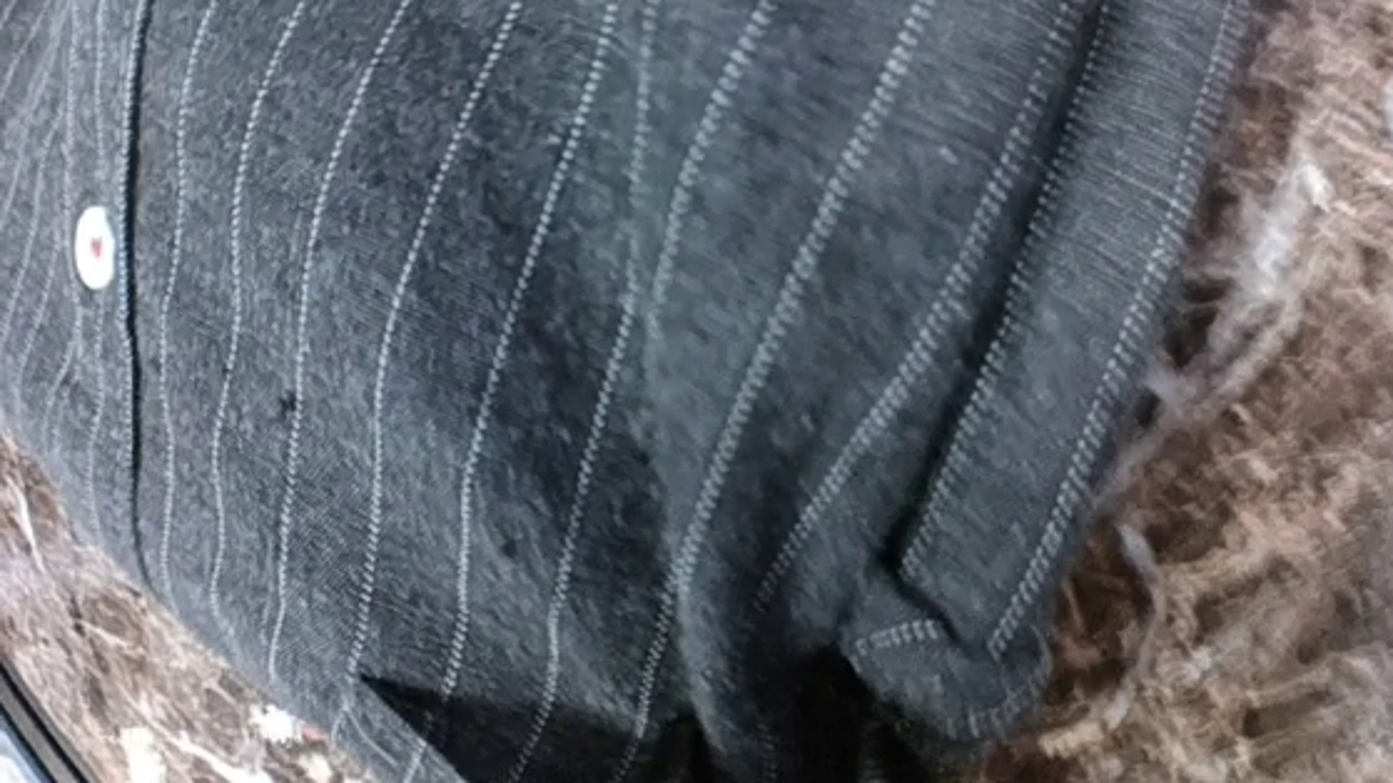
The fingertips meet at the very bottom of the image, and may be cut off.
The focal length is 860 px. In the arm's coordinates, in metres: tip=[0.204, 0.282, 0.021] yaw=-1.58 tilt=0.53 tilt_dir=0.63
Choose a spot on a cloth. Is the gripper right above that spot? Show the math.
Cloth: pixel (639, 150)
Going straight down, the gripper lands at: (778, 754)
Gap right in the image ~ -0.019 m
Gap up in the image ~ 0.073 m
Image right, in the arm's axes = (cos(yaw), sin(yaw)) = (cos(-1.58), sin(-1.58)) = (-0.009, -1.000)
Image up, in the arm's axes = (-sin(yaw), cos(yaw)) = (1.000, -0.009)
Move = gap right * image right + gap up * image up = -0.019 * (-0.009, -1.000) + 0.073 * (1.000, -0.009) = (0.073, 0.018) m
Goal = tip + move = (0.204, 0.282) + (0.073, 0.018) = (0.277, 0.300) m
Distance to move = sqrt(0.073**2 + 0.018**2) = 0.075 m
Lined up (within 0.02 m)? 0.075 >= 0.02, so no
